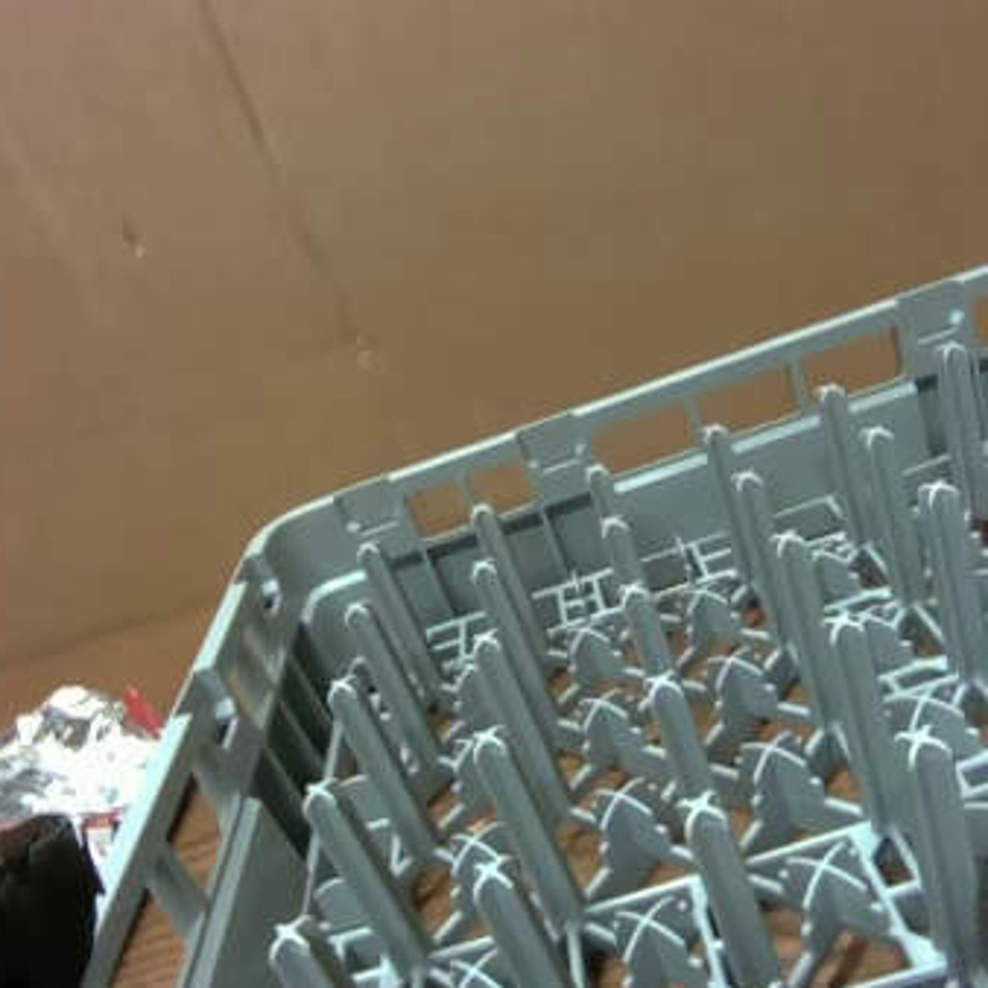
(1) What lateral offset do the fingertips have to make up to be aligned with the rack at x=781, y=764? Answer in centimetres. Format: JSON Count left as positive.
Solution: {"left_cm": -7.8}
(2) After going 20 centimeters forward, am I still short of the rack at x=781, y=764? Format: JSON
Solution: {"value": false}
